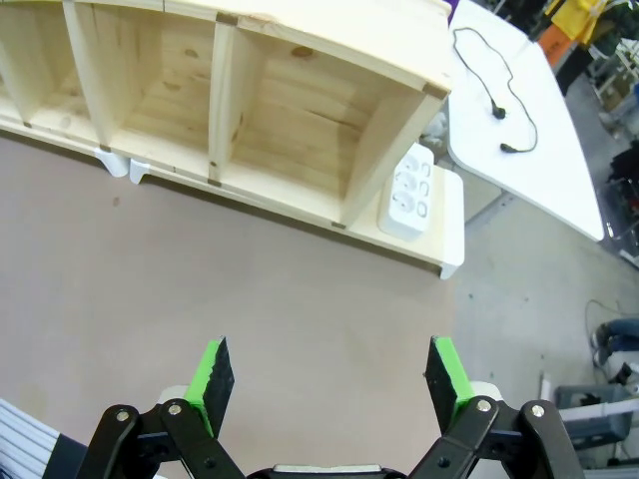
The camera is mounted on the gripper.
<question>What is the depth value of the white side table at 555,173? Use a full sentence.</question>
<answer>Looking through the camera, the white side table at 555,173 is about 89.6 cm away.</answer>
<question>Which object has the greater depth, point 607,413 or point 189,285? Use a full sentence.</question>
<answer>Looking at point 607,413 and point 189,285, the one further back is point 607,413.</answer>
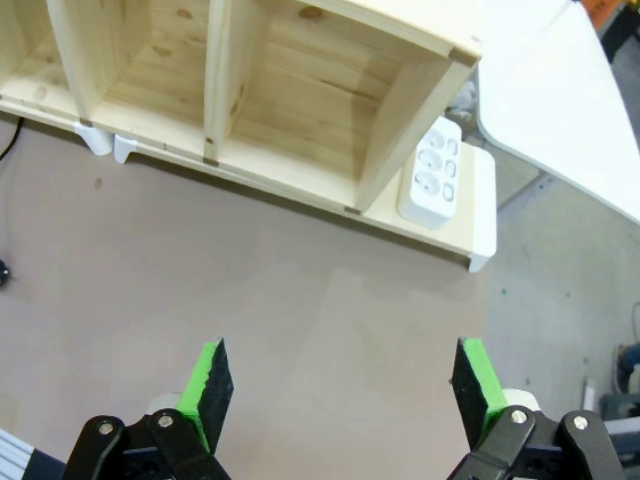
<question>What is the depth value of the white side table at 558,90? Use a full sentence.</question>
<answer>Looking through the camera, the white side table at 558,90 is about 92.7 cm away.</answer>
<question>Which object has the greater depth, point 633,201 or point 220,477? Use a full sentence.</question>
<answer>Looking at point 633,201 and point 220,477, the one further back is point 633,201.</answer>
